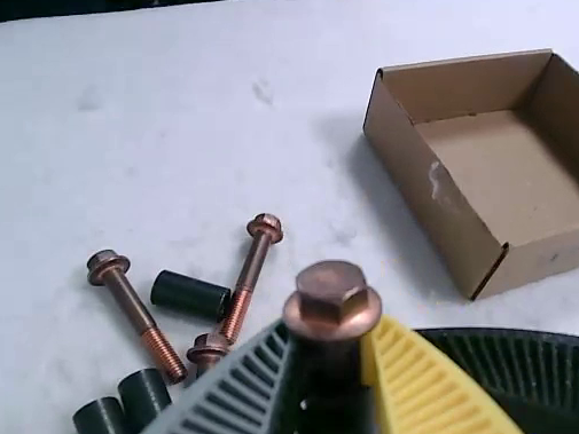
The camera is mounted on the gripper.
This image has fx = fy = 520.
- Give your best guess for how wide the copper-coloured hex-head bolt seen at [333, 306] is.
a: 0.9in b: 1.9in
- a: 0.9in
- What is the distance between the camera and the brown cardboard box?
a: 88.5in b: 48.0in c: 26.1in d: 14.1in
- d: 14.1in
